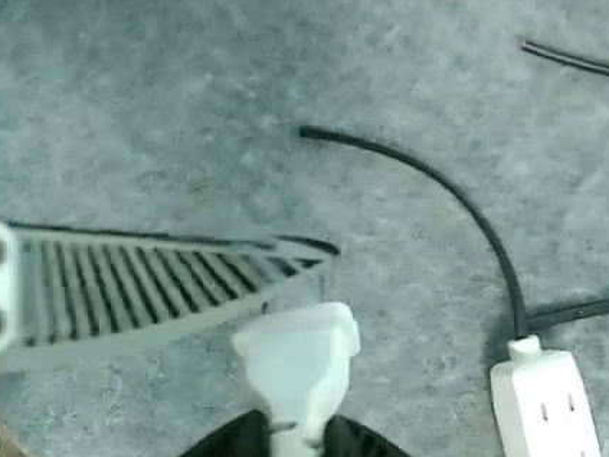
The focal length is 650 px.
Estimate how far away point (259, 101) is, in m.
0.25
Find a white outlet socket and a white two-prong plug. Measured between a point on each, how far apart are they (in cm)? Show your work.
White outlet socket: at (547, 424), depth ≈ 22.8 cm
White two-prong plug: at (295, 361), depth ≈ 13.8 cm
Gap in the image plane ≈ 8.7 cm
Depth gap = 22.8 - 13.8 = 9.0 cm
Total distance = √(gap in the image plane² + depth gap²) = √(8.7² + 9.0²) = 12.5 cm
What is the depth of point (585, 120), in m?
0.25
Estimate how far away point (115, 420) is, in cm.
25.0
